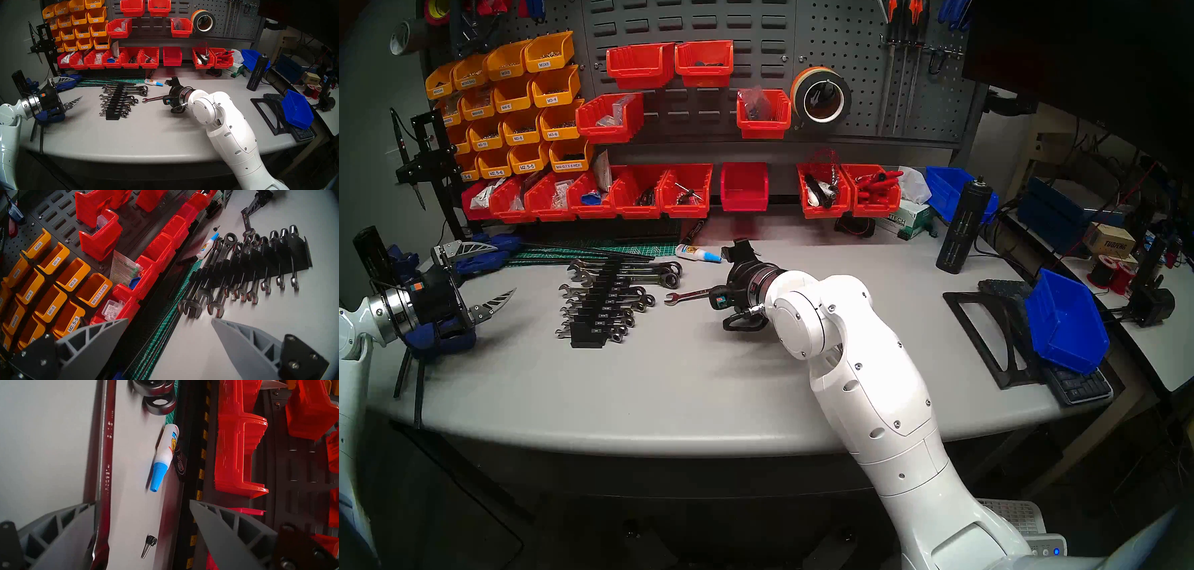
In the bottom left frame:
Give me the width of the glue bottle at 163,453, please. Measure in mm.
24

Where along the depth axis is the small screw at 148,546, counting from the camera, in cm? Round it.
22

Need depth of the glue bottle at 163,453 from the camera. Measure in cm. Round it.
22

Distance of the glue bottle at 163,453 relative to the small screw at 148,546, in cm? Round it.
13

